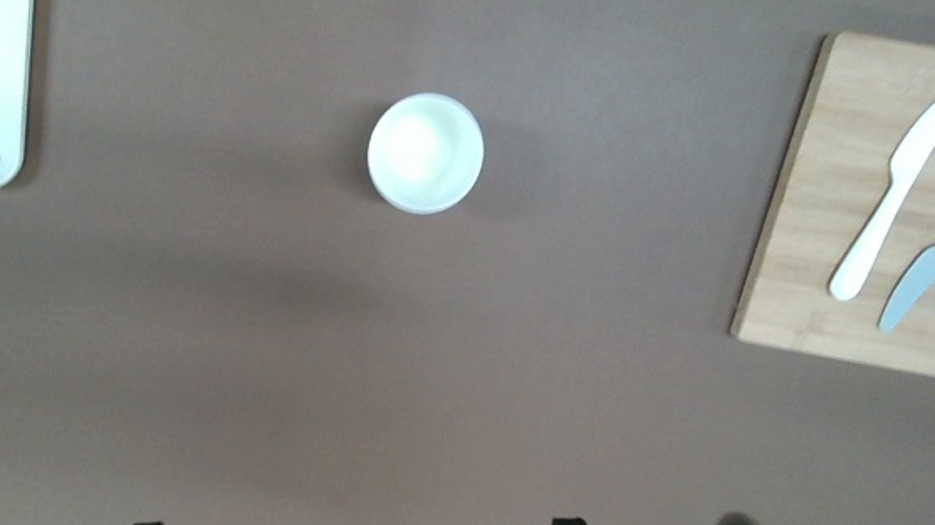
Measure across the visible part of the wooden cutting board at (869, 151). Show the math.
Actual span ≈ 24.1 cm
Opposite edges: (832, 356), (890, 41)
Apparent span = √((890 − 832)² + (356 − 41)²) = 320 px
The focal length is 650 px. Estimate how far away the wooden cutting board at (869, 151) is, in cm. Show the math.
Depth = focal length × actual span ÷ apparent span = 650 × 24.1 ÷ 320 = 49.0 cm
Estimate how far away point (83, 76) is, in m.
0.509
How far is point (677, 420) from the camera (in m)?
0.557
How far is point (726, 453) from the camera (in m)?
0.563
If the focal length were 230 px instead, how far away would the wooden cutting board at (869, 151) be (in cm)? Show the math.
Depth = focal length × actual span ÷ apparent span = 230 × 24.1 ÷ 320 = 17.3 cm
